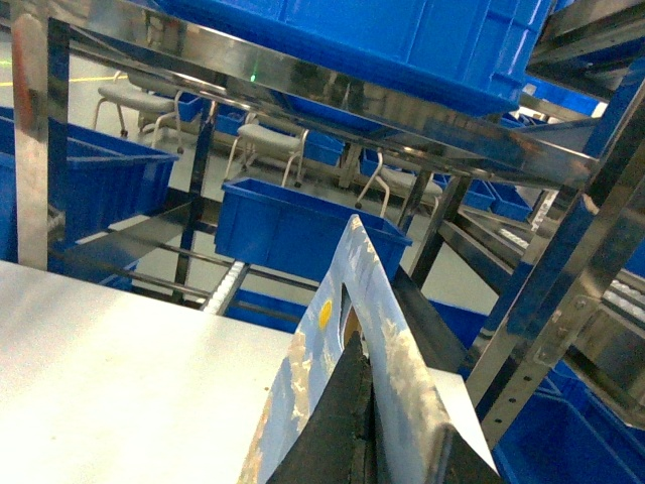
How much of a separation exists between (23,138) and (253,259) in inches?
22.67

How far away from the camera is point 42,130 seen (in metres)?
0.469

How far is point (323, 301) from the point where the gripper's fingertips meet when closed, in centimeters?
5.2

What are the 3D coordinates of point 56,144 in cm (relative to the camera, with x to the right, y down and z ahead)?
(-33.7, -13.1, 49.5)

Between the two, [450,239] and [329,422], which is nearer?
[329,422]

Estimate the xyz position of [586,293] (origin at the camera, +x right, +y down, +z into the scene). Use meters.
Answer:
(0.366, 0.062, 0.575)

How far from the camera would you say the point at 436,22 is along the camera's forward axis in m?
0.412

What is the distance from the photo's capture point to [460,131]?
44.3 cm

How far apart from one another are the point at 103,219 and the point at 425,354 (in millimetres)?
759

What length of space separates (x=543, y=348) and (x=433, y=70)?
1.463ft

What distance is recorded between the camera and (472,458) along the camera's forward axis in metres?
0.063

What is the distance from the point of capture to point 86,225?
833 mm

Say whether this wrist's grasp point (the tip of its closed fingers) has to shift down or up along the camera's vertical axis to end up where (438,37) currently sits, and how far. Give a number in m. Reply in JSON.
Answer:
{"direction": "up", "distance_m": 0.244}

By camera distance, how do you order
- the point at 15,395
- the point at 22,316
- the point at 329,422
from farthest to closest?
the point at 22,316 > the point at 15,395 > the point at 329,422

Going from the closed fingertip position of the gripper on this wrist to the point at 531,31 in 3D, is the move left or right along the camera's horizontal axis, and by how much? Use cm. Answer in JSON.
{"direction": "right", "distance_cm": 20.1}

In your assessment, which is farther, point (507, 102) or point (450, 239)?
point (450, 239)

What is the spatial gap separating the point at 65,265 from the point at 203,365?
0.289 m

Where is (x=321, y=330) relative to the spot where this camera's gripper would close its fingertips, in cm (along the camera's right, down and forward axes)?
(-1.2, 0.5, 4.2)

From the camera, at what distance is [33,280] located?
52.6 centimetres

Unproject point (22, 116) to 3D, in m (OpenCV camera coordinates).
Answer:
(-0.353, -0.155, 0.461)

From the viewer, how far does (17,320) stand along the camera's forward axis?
0.467m

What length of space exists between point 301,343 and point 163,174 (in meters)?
1.139

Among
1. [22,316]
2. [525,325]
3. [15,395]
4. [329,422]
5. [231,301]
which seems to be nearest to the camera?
[329,422]

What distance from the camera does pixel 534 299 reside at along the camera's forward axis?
21.91 inches

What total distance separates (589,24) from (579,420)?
36.97 inches

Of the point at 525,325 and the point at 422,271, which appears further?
the point at 422,271

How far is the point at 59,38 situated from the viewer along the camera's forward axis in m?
0.447
